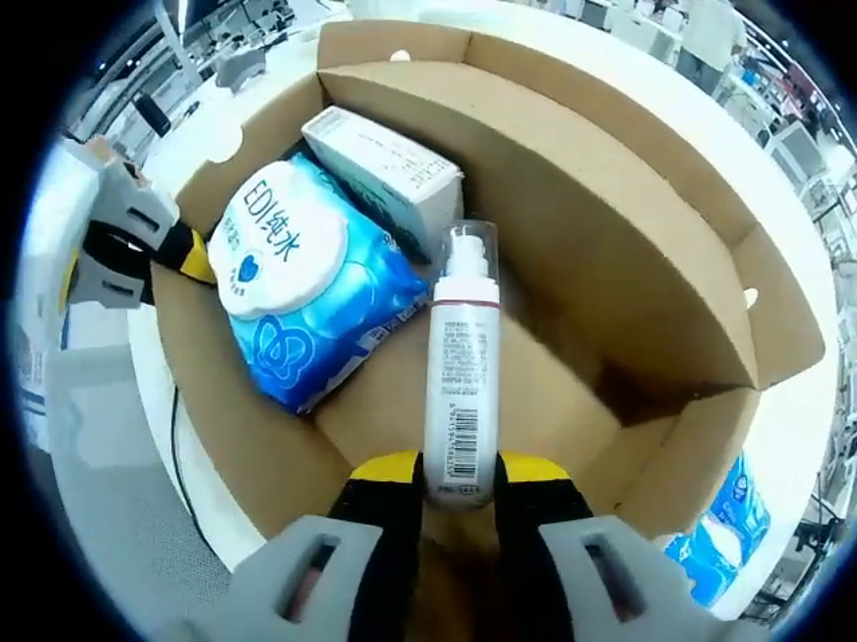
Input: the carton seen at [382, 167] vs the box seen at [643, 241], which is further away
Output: The carton.
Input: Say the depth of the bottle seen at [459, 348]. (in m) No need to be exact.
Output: 0.10 m.
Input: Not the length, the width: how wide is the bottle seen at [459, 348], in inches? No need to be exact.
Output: 1 in.
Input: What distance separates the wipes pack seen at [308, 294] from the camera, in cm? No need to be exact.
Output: 10 cm.
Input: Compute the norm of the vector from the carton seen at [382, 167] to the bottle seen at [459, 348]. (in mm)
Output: 86 mm.
